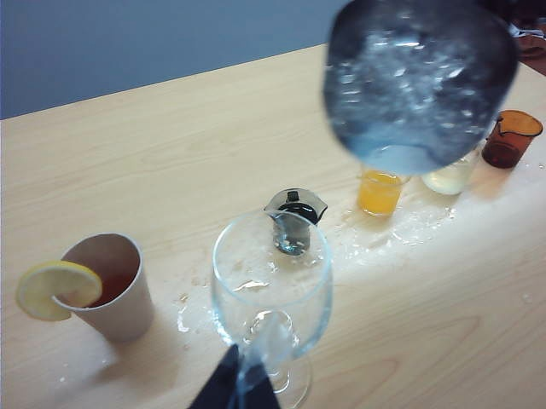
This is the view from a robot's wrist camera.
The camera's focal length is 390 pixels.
Q1. Depth estimate for the point at (344, 297), please. Use millimetres.
A1. 416

Q2. Has the point at (124, 279) got more than 200 mm of space between it and the camera? True or false?
A2. true

Q3. how far away is the point at (392, 314) from the camera in this shot
Use millimetres.
A3. 404

Q4. Which is at less depth: the point at (212, 81) or the point at (165, 326)?
A4. point at (165, 326)

Q5. Estimate depth: the point at (7, 302). Use millimetres.
A5. 409

Q6. Quick one: depth of the point at (334, 341)? Use millimetres.
A6. 385

Q7. I'm wondering how far the point at (392, 314) is from the point at (344, 297). Use millimetres.
A7. 52

Q8. Can you estimate how far the point at (334, 341) is from the point at (124, 279)? Use millimetres.
A8. 218

